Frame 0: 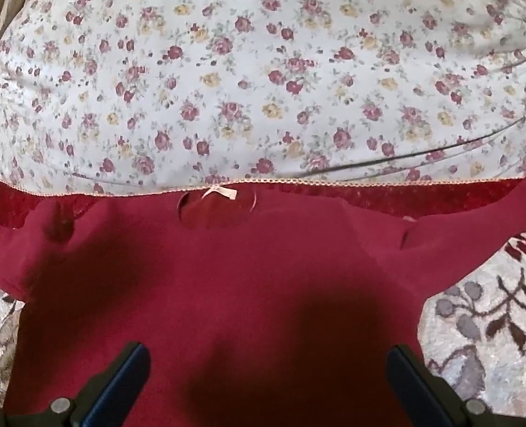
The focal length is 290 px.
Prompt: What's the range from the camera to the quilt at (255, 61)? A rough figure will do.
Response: I'd say 38 cm.

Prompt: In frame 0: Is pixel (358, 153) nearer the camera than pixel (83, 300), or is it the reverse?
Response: Should be pixel (83, 300).

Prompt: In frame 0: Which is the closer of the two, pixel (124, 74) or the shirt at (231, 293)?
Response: The shirt at (231, 293) is nearer.

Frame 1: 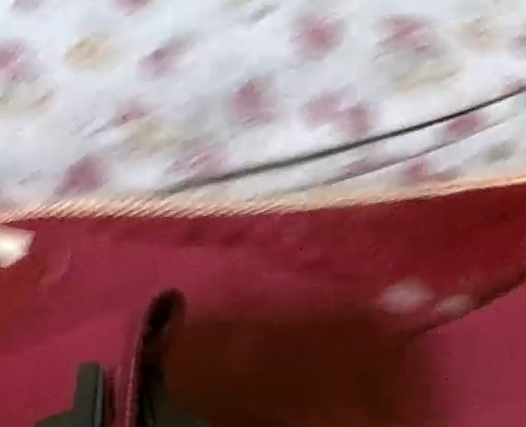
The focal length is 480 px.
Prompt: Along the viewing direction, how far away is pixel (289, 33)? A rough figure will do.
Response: It's 28 cm away.

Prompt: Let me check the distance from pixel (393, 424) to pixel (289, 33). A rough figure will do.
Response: The distance is about 23 cm.

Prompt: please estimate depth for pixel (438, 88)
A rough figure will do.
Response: 30 cm or so.

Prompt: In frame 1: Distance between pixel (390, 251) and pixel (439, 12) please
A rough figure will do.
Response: Just about 17 cm.

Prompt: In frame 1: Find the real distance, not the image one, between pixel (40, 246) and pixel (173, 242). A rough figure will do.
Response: About 8 cm.

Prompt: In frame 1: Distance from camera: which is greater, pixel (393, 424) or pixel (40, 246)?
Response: Pixel (40, 246) is the farther one.

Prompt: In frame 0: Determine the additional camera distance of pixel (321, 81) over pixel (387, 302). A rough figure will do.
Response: The gap is 17 cm.

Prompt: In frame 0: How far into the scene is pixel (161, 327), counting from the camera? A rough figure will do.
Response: Maybe 20 cm.

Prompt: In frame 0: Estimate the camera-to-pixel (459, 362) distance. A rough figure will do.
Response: I'd say 16 cm.

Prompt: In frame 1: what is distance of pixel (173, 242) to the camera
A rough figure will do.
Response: 26 cm.

